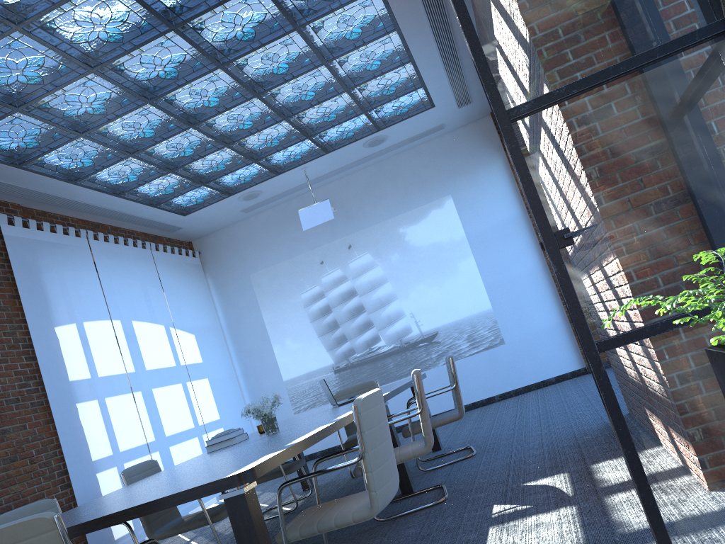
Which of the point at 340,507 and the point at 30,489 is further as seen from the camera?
the point at 30,489

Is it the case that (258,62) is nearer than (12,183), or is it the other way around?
(258,62)

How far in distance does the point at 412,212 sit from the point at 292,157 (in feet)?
7.00

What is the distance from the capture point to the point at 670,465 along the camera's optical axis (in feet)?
6.53

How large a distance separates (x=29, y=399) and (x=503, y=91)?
18.7 feet

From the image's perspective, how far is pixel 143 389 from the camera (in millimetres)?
7721

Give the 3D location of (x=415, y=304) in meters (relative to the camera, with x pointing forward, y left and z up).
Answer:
(9.47, -0.80, -0.11)

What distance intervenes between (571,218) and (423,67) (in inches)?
212

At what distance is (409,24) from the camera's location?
19.6ft

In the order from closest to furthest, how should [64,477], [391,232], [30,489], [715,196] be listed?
[715,196] → [30,489] → [64,477] → [391,232]

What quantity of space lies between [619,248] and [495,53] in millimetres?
793

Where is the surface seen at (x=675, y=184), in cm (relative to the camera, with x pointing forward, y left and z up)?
(201, -100, 36)

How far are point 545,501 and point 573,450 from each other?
1093mm

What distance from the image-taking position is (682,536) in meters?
1.98

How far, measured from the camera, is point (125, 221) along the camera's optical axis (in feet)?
27.9

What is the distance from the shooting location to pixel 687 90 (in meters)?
2.01

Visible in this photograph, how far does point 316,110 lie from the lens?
23.5 feet

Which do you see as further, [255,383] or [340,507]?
[255,383]

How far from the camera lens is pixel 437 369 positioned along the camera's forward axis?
9.36 metres

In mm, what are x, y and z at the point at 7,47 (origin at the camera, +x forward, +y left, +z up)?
(4466, 2528, 1774)

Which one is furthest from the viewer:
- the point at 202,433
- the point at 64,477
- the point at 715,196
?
the point at 202,433

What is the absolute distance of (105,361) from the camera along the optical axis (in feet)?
23.7

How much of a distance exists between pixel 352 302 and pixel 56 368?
14.7ft
